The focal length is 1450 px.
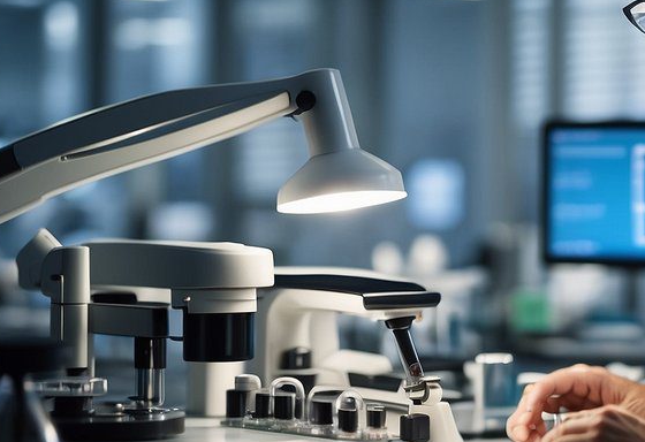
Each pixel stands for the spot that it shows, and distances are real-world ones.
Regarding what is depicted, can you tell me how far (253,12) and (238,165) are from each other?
3.28ft

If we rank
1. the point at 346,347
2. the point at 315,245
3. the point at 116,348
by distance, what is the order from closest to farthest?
the point at 116,348, the point at 346,347, the point at 315,245

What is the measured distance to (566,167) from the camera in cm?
422

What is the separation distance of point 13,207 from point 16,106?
7144 millimetres

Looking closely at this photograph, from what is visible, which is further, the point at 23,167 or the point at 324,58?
the point at 324,58

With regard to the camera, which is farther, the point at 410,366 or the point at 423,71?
the point at 423,71

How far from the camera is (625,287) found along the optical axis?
23.4 ft

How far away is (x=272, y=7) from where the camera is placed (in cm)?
933

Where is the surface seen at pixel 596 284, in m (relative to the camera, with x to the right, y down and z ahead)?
(1.11, 0.26, 5.84)

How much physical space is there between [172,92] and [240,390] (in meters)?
0.40

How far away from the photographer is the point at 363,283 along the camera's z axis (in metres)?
1.97

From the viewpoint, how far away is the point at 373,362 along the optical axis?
220 cm

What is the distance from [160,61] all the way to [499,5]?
2.44m

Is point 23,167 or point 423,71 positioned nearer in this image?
point 23,167

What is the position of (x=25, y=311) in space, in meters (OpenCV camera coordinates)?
(-1.26, 0.39, 6.31)

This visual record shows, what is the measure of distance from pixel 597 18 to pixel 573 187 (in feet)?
11.4

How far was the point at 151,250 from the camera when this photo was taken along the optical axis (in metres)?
1.82

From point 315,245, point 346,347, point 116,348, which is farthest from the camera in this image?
point 315,245

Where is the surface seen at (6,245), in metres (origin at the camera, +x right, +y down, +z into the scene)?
(-1.84, 0.14, 8.63)

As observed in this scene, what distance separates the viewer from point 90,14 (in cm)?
906

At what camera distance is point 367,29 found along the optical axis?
9.40m

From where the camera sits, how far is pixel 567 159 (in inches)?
166

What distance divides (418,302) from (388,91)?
7616 millimetres
